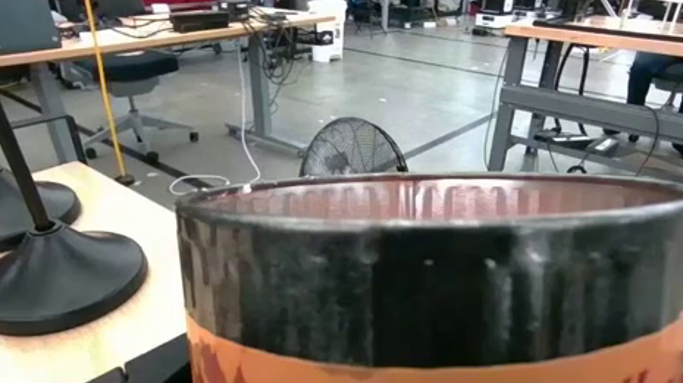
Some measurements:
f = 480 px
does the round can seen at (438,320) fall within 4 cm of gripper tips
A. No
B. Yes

A.

